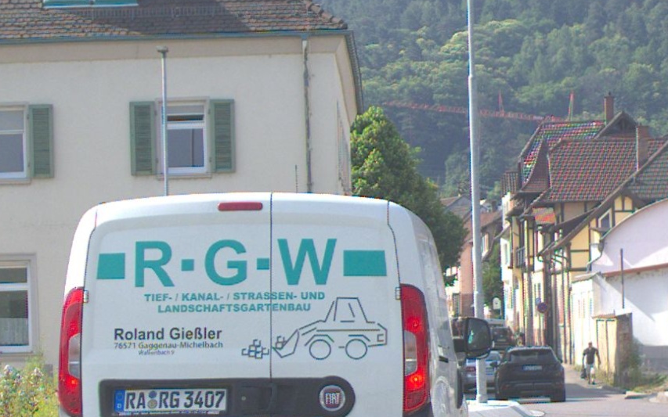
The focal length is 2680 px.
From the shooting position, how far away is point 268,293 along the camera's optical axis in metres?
11.7

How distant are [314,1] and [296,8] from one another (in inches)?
17.6

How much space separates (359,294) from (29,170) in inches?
2029

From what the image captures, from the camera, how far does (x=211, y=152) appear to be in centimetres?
6854

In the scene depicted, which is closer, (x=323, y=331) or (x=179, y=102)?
(x=323, y=331)

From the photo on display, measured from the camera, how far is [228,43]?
62.3 m

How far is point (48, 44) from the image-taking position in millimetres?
62374

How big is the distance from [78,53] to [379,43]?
7822 millimetres

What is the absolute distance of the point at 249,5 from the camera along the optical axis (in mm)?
62641

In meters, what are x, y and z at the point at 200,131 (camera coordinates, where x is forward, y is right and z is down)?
(68.51, -3.41, -1.94)

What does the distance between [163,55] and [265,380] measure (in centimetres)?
5114

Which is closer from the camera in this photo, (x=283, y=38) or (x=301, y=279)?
(x=301, y=279)

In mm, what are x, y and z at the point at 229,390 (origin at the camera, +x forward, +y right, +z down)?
(11578, -453, 780)

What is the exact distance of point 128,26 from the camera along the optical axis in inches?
2452

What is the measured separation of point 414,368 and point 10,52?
51534 millimetres

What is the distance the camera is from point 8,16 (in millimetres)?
62696

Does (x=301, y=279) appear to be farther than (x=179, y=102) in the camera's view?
No

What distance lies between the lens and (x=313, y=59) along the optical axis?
6235cm

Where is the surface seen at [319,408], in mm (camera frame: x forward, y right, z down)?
(11581, -61, 862)

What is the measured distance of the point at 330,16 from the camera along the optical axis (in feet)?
204

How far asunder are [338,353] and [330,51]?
50.8 m
